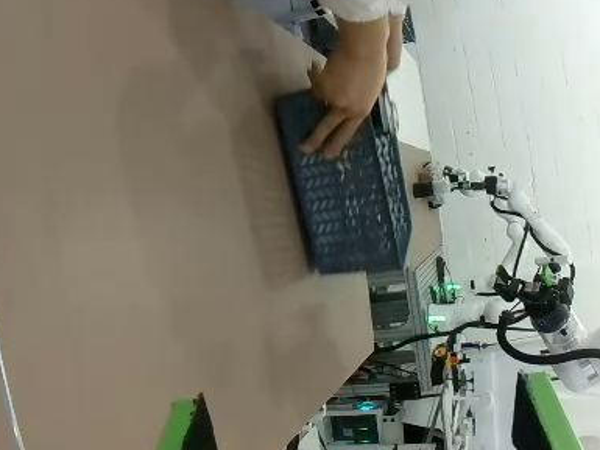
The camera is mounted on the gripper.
* **the surface at (420, 217) camera depth:** 2.7 meters
* **the surface at (457, 273) camera depth:** 4.1 meters
* **the surface at (147, 358) camera depth:** 0.5 meters
* **the surface at (271, 186) camera depth:** 0.8 meters
* **the surface at (568, 182) camera depth:** 3.8 meters
* **the surface at (552, 175) camera depth:** 3.8 meters
* **the surface at (176, 122) z distance from camera:** 0.6 meters
